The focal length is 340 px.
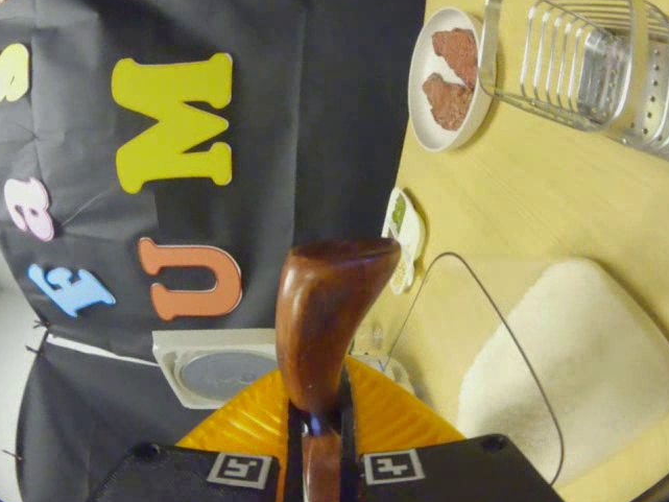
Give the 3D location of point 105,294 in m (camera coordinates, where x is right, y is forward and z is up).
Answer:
(-0.715, 0.875, -0.174)

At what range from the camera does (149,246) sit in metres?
0.825

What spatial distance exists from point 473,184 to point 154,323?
3.181 feet

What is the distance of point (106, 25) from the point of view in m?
0.471

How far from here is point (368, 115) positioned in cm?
72.9

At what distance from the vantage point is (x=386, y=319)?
26.38 inches

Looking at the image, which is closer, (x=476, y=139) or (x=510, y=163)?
(x=510, y=163)

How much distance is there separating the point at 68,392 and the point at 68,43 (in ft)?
4.762

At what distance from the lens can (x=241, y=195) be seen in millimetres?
796

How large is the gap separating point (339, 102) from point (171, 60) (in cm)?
42.2

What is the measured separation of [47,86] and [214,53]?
50.3 centimetres

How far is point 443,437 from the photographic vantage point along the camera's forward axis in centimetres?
8.2

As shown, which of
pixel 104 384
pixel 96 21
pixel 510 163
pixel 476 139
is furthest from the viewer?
pixel 104 384

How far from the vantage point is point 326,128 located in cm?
74.0

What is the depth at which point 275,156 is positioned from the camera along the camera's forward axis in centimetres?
76.5

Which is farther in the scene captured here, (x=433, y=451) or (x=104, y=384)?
(x=104, y=384)

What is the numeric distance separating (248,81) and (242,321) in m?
0.743

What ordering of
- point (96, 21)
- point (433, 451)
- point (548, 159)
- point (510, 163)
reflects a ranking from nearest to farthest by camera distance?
point (433, 451) < point (548, 159) < point (510, 163) < point (96, 21)

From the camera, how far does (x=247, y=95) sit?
68.0 centimetres

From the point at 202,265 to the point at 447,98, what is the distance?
757 millimetres

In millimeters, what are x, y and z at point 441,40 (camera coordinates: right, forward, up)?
(161, 367, 331)

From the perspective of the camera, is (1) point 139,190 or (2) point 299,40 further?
(1) point 139,190

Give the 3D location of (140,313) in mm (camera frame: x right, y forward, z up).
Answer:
(-594, 901, -233)
